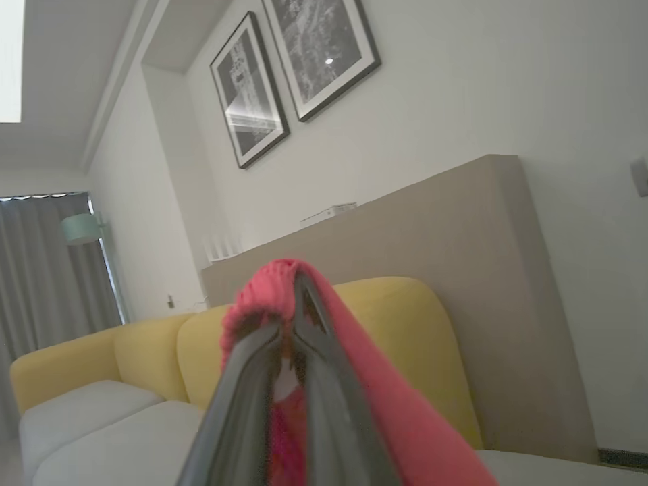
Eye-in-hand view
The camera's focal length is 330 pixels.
Out of the surface at 480,433 and the surface at 322,203, which is closer in? The surface at 480,433 is closer.
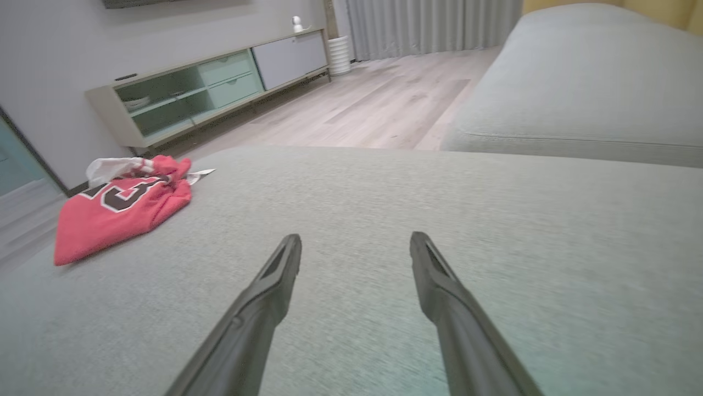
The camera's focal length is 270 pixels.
Out of the surface at 575,136 and the surface at 231,319, which is closer in? The surface at 231,319 is closer.
